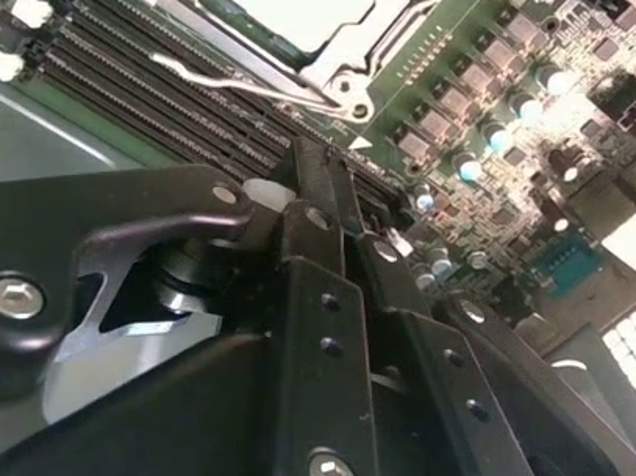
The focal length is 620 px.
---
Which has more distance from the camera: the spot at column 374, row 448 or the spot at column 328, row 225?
spot at column 328, row 225
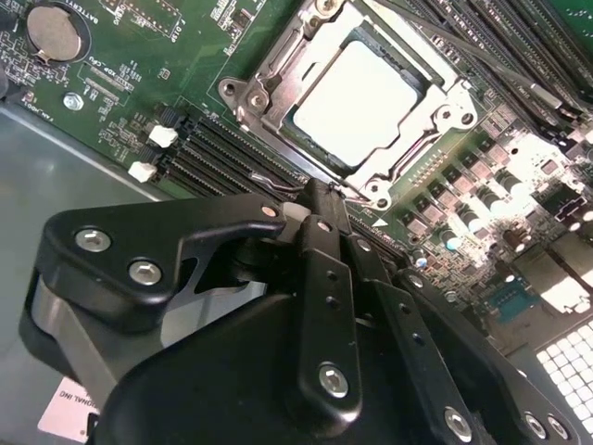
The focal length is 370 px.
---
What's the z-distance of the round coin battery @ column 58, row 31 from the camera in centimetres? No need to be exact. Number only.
14
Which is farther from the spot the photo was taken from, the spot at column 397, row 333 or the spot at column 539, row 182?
spot at column 539, row 182
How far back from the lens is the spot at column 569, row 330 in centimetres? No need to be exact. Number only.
20
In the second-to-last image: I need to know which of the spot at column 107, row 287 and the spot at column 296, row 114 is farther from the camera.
spot at column 296, row 114
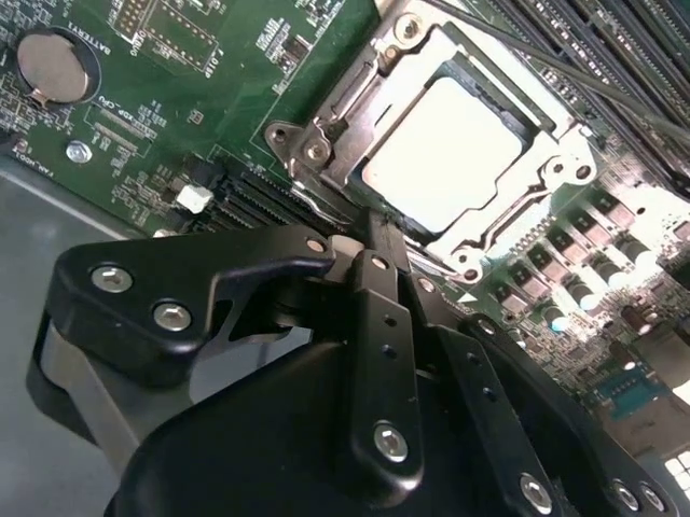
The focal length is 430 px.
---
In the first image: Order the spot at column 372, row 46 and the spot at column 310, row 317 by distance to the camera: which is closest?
spot at column 310, row 317
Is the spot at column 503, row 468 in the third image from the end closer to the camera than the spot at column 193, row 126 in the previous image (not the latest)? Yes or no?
Yes
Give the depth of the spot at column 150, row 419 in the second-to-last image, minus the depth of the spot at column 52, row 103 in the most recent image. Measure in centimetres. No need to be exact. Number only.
-8
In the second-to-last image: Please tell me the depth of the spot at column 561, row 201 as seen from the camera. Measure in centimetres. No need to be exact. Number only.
19
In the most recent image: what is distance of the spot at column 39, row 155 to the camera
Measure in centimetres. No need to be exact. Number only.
15
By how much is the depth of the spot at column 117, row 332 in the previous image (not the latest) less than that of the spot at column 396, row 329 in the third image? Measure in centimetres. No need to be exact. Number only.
2
